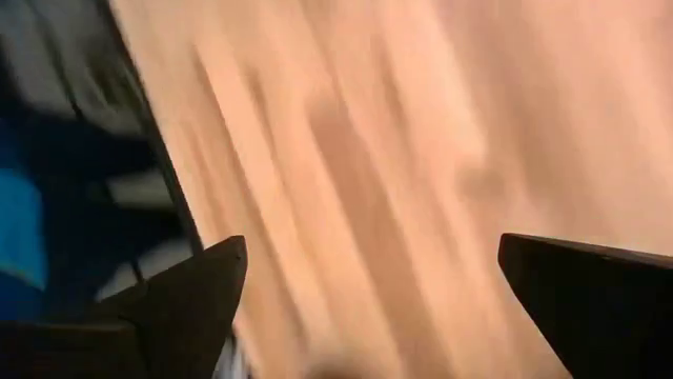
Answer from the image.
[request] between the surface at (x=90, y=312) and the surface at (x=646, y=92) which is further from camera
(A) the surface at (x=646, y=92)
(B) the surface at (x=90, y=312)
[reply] A
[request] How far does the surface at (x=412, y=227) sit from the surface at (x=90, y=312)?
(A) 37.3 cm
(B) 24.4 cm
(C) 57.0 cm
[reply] B
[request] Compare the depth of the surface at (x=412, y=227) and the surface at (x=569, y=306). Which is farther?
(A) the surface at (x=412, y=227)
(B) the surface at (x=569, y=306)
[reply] A
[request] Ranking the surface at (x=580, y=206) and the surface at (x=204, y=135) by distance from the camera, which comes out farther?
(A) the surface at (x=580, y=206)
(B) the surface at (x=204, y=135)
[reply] B
